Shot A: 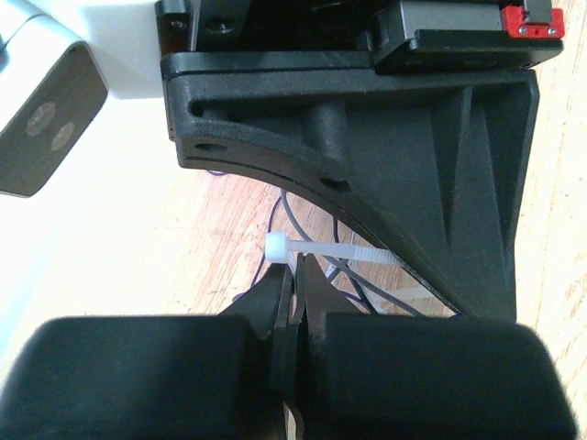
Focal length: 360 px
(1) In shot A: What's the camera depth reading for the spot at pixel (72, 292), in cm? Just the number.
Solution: 42.2
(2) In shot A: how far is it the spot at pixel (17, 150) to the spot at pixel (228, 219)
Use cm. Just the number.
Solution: 21.4
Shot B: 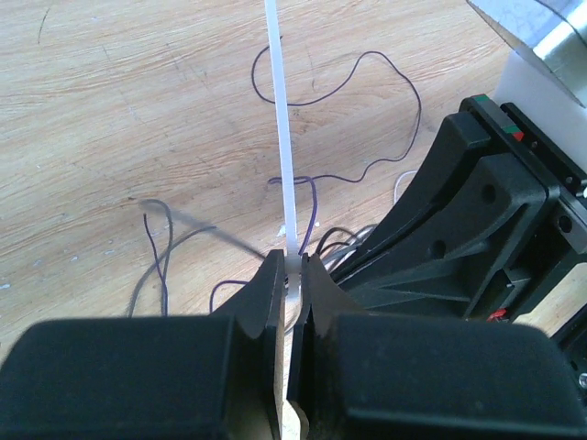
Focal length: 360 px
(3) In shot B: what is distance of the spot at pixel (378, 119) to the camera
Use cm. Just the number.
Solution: 41.3
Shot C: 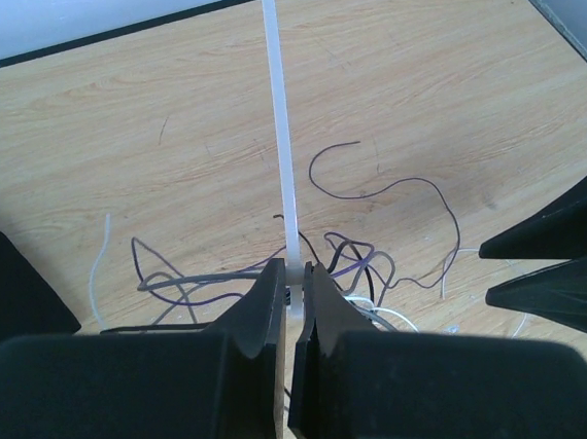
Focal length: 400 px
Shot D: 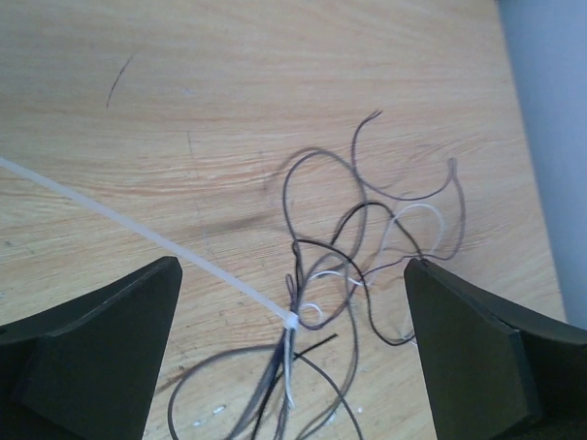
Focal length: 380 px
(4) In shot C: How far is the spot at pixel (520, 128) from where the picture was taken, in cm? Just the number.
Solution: 55.6
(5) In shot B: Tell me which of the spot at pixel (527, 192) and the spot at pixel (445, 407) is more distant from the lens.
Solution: spot at pixel (527, 192)
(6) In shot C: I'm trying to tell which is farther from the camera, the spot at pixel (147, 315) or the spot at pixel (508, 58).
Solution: spot at pixel (508, 58)
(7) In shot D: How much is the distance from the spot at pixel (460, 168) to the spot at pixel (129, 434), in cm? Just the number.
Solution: 48.8
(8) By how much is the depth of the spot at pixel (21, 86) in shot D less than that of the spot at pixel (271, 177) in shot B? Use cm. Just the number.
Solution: 14.7
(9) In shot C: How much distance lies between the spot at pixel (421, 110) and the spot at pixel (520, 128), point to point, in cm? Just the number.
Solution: 14.2
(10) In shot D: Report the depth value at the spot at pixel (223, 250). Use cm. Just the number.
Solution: 27.8
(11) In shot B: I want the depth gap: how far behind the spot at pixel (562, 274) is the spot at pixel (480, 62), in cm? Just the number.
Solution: 32.8
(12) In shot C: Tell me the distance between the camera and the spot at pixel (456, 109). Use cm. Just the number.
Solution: 56.0
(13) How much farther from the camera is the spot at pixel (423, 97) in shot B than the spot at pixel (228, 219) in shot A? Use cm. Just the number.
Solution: 14.1
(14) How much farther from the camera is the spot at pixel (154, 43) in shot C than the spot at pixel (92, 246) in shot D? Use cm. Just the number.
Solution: 32.7
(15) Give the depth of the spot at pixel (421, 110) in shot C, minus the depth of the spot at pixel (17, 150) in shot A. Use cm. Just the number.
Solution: 47.0
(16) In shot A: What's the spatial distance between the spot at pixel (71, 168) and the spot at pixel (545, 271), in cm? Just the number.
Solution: 61.9
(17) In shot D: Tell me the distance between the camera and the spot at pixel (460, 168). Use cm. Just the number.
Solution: 49.5
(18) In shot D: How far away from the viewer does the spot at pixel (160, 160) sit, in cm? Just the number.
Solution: 25.9
